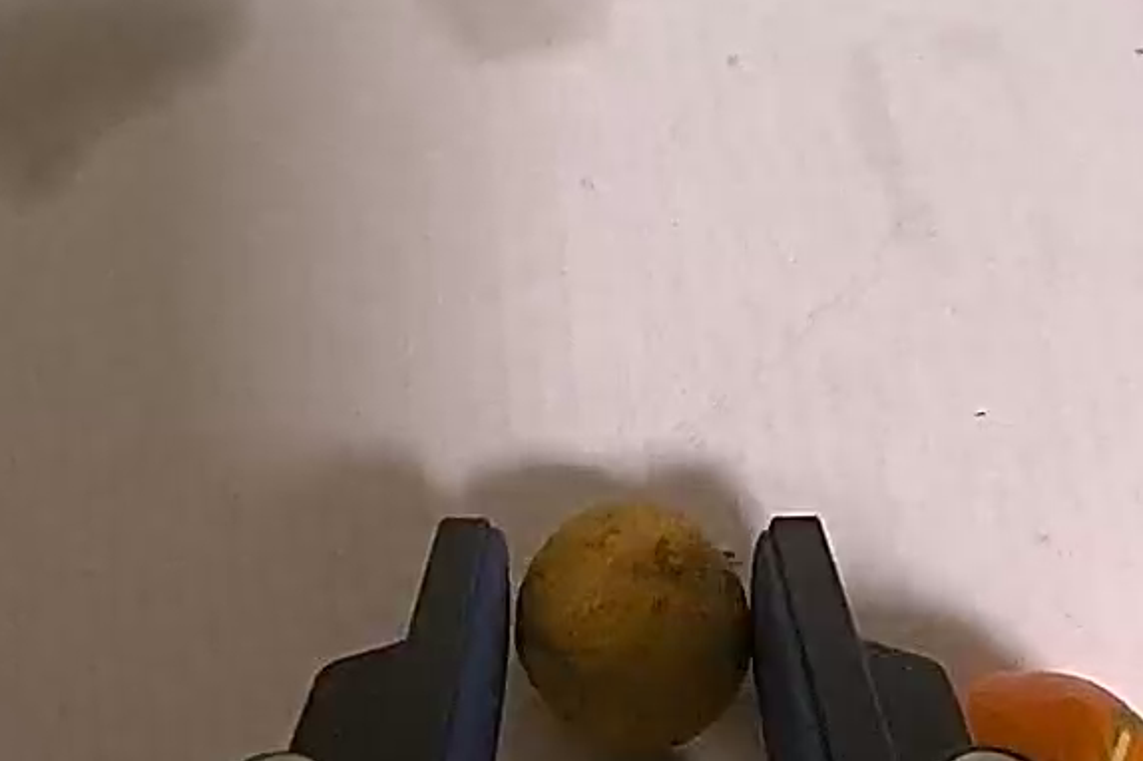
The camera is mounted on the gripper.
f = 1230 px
* **estimated width of the round brown fruit at x=628, y=630 (inches):** 1
